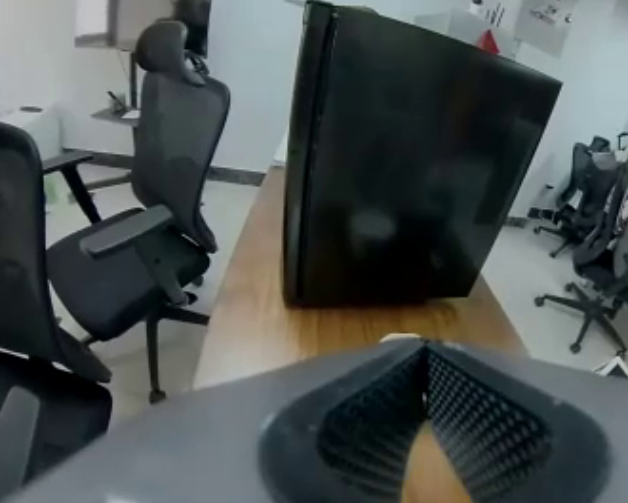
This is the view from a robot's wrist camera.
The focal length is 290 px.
In the real scene, pixel <248, 31> and pixel <448, 29> are separated by 48.9 inches, point to point.
In this image, the depth of pixel <248, 31> is roughly 61.9 inches.
Pixel <474, 124> appears at a camera distance of 12.5 inches.
